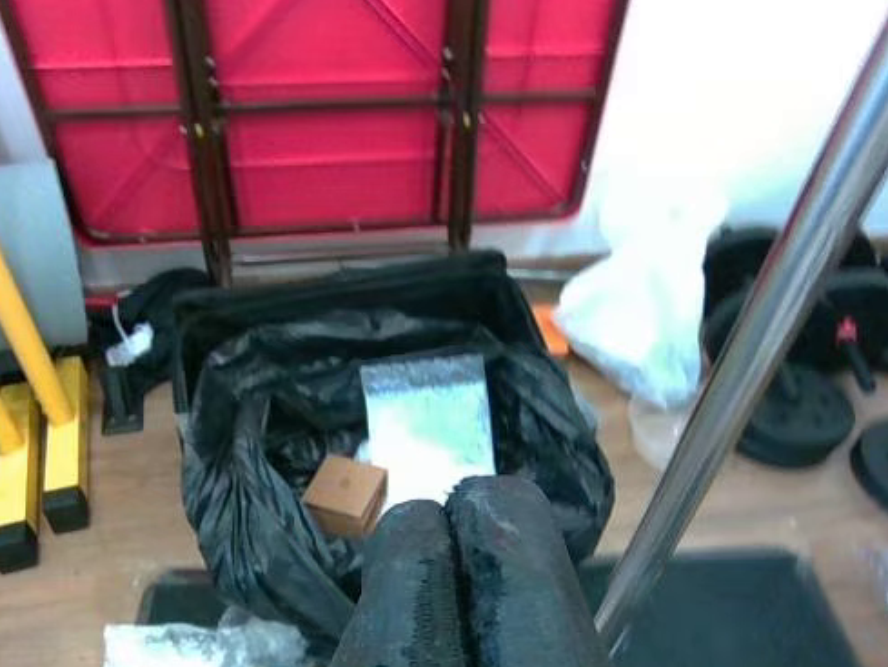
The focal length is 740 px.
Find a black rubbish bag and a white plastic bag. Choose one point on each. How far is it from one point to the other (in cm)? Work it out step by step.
Black rubbish bag: pixel (269, 400), depth ≈ 86.9 cm
White plastic bag: pixel (629, 313), depth ≈ 116.7 cm
Difference in the image plane ≈ 52.8 cm
Depth difference = 116.7 − 86.9 = 29.8 cm
Straight-line distance = √(difference in the image plane² + depth difference²) = √(52.8² + 29.8²) = 60.6 cm
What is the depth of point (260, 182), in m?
1.100
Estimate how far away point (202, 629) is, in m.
0.895
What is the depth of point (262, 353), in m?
0.924
